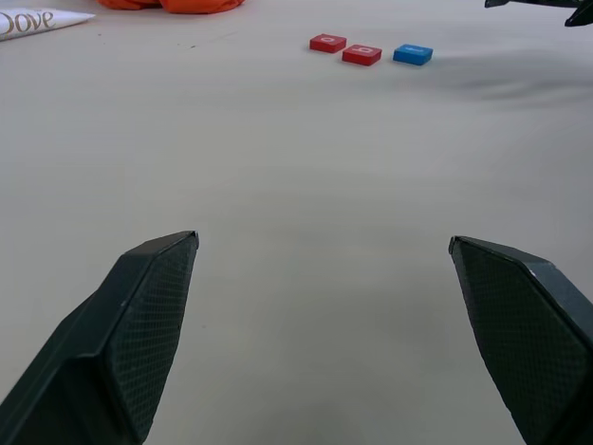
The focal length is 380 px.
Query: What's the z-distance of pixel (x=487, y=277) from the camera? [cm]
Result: 8.3 centimeters.
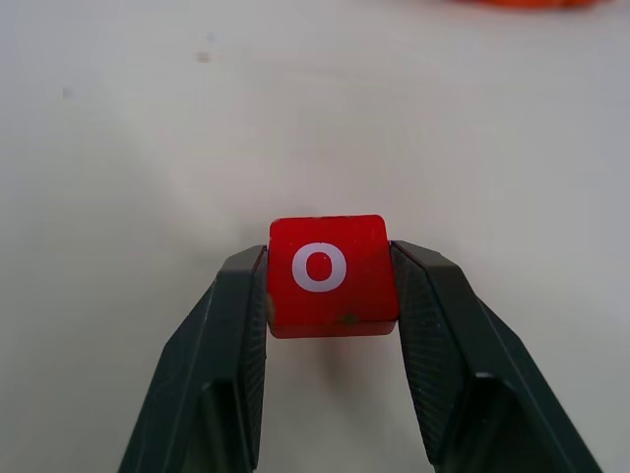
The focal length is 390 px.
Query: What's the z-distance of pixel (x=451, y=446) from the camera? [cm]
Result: 6.4 centimeters.
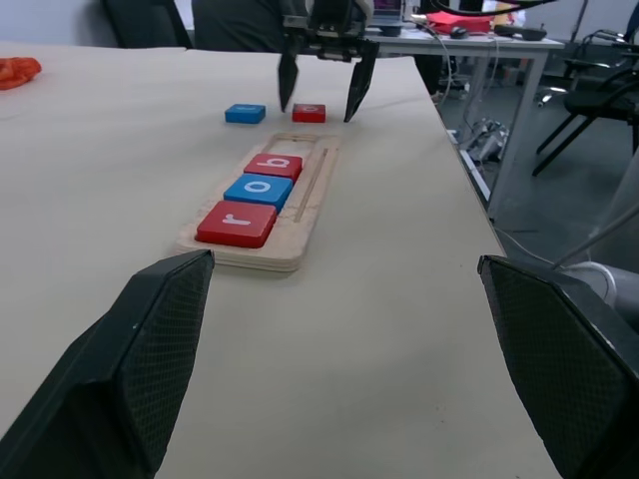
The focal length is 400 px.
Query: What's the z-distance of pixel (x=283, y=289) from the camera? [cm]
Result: 16.0 centimeters.
